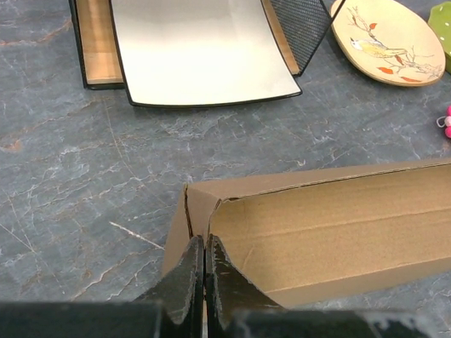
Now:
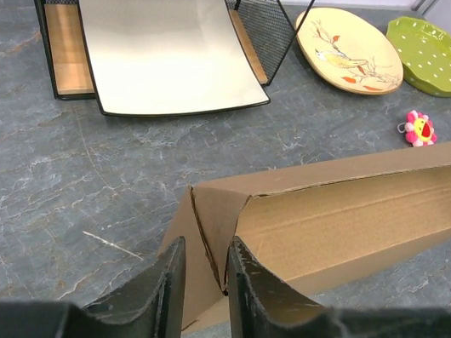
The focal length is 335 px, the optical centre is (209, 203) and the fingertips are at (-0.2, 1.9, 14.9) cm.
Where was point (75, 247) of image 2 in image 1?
[101, 237]
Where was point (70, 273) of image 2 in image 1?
[96, 263]
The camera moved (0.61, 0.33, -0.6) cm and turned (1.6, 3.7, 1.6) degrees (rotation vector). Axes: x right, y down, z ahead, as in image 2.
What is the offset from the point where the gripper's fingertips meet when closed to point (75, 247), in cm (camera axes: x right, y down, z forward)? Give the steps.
In image 1: (101, 237)
Lens distortion: small
Without the rotation = (101, 237) rotated by (-1.6, -3.7, -1.6) degrees = (77, 251)
Disparity in y = 251 - 247 = 4 px, too small to triangulate
Depth: about 33.2 cm
Right of the camera = (x - centre x) * depth / focal length = (75 - 209) * 33.2 / 335 = -13.3 cm
Down from the camera = (y - centre y) * depth / focal length = (247 - 203) * 33.2 / 335 = 4.4 cm
Offset = (right, down, depth) - fingertips = (-13.3, 4.4, 33.2) - (-0.2, 1.9, 14.9) = (-13.1, 2.5, 18.3) cm
Is that point where the fingertips would close? no
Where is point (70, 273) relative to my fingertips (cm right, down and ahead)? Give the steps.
In image 1: (96, 263)
Lens distortion: small
Without the rotation = (96, 263) rotated by (-1.6, -3.7, -1.6) degrees = (73, 278)
Disparity in y = 278 - 273 = 5 px, too small to triangulate
Depth: about 32.0 cm
Right of the camera: about -13.5 cm
Down from the camera: about 6.8 cm
Offset = (right, down, depth) - fingertips = (-13.5, 6.8, 32.0) - (-0.2, 1.9, 14.9) = (-13.3, 4.9, 17.1) cm
Is that point where the fingertips would close? no
